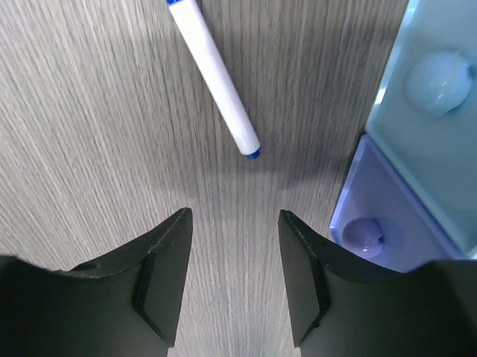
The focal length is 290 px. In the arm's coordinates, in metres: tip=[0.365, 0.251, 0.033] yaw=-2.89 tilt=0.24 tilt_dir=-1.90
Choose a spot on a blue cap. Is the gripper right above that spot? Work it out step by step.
Blue cap: at (252, 156)
Where the gripper would land: (230, 193)
Offset right in the picture ≈ 0.009 m
Offset up in the picture ≈ 0.030 m
Picture right, in the arm's axes = (cos(yaw), sin(yaw)) = (cos(-2.89), sin(-2.89)) = (-0.969, -0.249)
Picture up, in the arm's axes = (-sin(yaw), cos(yaw)) = (0.249, -0.969)
Move = offset right · picture right + offset up · picture up = 0.009 · (-0.969, -0.249) + 0.030 · (0.249, -0.969) = (-0.001, -0.031) m
Target = tip + move = (0.365, 0.251) + (-0.001, -0.031) = (0.364, 0.220) m
Length of the move = √((-0.001)² + (-0.031)²) = 0.031 m
Lined up (within 0.02 m)? 0.031 ≥ 0.02, so no
